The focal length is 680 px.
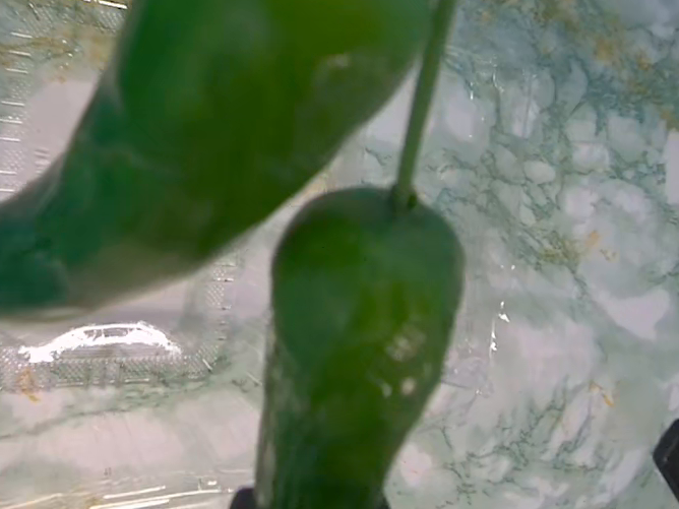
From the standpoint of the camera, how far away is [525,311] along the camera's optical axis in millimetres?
382

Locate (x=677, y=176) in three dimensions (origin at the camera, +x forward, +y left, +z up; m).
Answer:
(0.436, -0.207, 0.049)

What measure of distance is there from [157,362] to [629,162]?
11.43 inches

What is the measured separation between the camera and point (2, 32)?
22.4 cm

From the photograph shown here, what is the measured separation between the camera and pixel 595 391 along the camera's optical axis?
1.385 ft

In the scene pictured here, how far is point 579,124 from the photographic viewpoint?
38.2cm

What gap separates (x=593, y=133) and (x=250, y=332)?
22.4 cm

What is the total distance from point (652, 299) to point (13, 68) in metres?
0.378

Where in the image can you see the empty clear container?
(67,378)

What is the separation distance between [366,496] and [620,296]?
0.372 m

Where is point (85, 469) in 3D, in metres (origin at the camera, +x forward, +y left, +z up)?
(0.268, 0.097, -0.074)

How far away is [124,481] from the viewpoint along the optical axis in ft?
0.907

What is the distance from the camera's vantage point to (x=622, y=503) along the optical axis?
0.449 metres

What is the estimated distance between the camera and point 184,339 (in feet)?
0.916

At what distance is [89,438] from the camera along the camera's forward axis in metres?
0.266
